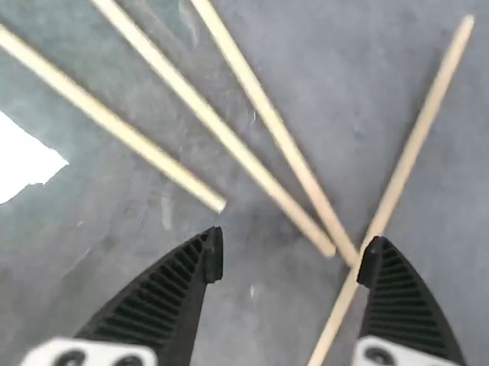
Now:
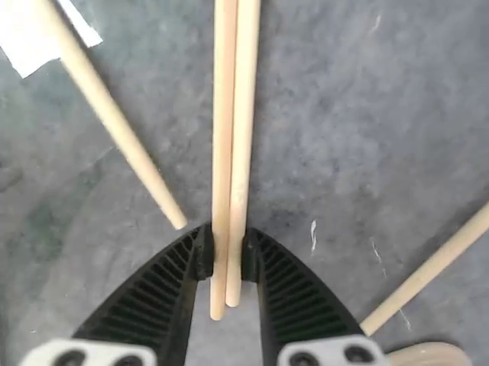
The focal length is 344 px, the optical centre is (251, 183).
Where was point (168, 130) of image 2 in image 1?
[128, 214]
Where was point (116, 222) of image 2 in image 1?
[96, 295]
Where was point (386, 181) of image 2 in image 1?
[287, 221]
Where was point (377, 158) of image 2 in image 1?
[275, 206]
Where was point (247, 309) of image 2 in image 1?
[213, 354]
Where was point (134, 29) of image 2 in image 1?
[99, 154]
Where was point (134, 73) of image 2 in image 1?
[101, 180]
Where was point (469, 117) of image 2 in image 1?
[323, 168]
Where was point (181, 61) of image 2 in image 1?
[132, 167]
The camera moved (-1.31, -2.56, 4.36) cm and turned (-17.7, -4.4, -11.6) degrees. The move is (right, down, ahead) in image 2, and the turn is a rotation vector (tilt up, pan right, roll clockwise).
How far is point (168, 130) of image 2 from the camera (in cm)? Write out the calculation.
In image 1: (128, 214)
Lens distortion: small
Without the rotation = (128, 214) rotated by (17.7, 4.4, 11.6) degrees = (161, 84)
Shift in y = 84 - 130 = -46 px
Pixels from centre = 84 - 183 = -99 px
Depth = (focal length · move down - pixels from centre · move ahead) / shift = (344 · (-2.56) - (-99) · 4.36) / (-46) = (-880.64 - (-431.64)) / (-46) = -449 / (-46) = 9.8 cm
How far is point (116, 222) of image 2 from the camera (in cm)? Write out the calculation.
In image 1: (96, 295)
Lens distortion: small
Without the rotation = (96, 295) rotated by (17.7, 4.4, 11.6) degrees = (124, 156)
Shift in y = 156 - 222 = -66 px
Pixels from centre = 156 - 183 = -27 px
Depth = (focal length · move down - pixels from centre · move ahead) / shift = (344 · (-2.56) - (-27) · 4.36) / (-66) = (-880.64 - (-117.72)) / (-66) = -762.92 / (-66) = 11.6 cm
